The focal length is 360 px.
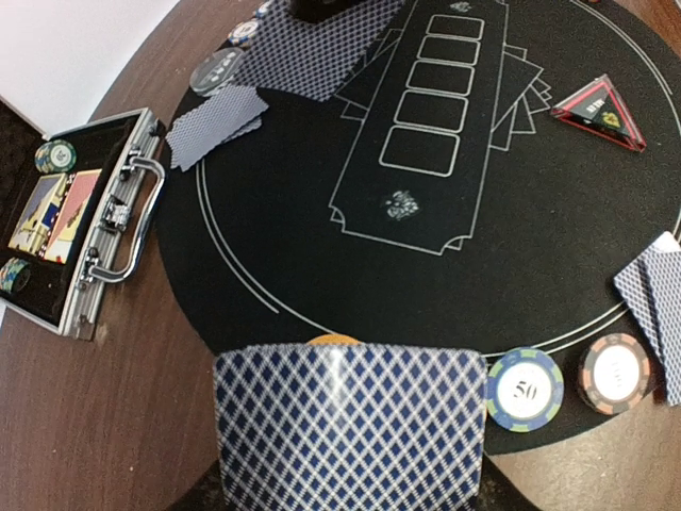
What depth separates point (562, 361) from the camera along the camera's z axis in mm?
156

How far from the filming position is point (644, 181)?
0.171 m

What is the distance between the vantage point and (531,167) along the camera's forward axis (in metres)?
0.193

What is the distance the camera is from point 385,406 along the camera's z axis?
0.065m

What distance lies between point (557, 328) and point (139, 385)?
262 mm

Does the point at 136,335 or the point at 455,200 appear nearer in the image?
the point at 455,200

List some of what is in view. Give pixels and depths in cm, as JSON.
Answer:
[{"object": "card", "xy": [351, 426], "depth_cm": 6.4}, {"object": "red-edged triangle", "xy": [599, 110], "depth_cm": 18.8}]

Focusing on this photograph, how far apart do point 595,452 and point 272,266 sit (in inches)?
8.28

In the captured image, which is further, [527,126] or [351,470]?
[527,126]

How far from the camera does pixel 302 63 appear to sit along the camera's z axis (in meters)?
0.156

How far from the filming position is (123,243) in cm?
25.7

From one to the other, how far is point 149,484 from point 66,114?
45.1cm

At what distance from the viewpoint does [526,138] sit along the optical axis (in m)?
0.200

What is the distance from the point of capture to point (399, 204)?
205mm

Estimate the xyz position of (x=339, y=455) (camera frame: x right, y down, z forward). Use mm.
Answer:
(-2, 37, 63)

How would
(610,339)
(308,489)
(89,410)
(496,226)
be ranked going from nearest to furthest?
(308,489), (610,339), (496,226), (89,410)

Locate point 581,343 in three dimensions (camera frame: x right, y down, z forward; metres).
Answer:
(0.119, 0.040, 0.156)

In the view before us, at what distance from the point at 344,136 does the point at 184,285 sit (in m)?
0.147
